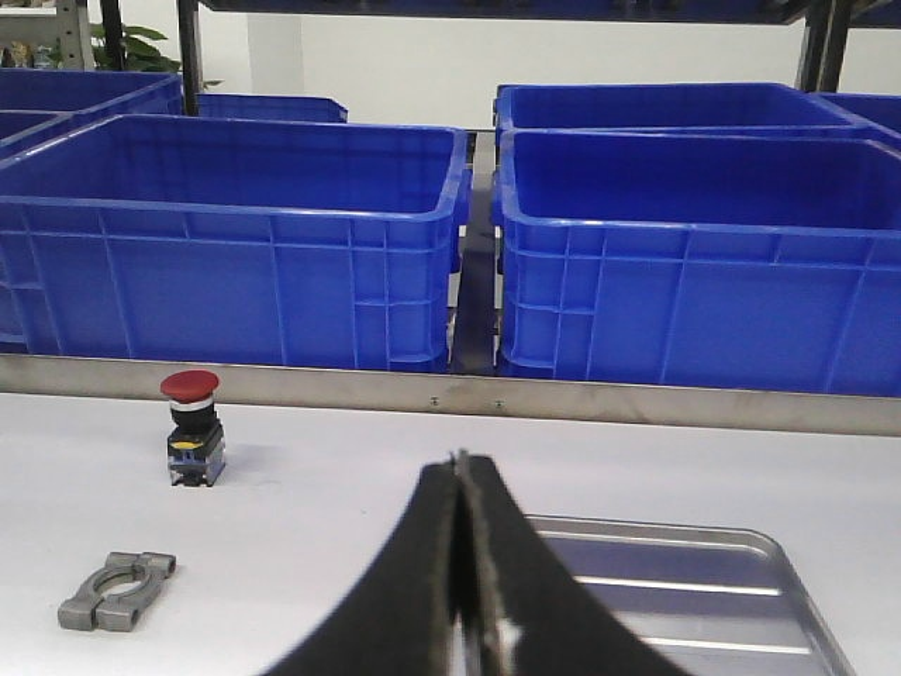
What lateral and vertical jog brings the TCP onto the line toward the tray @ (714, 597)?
14.9 centimeters to the right / 21.7 centimeters down

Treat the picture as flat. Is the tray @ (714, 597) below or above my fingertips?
below

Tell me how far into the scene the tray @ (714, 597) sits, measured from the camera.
40.0 centimeters

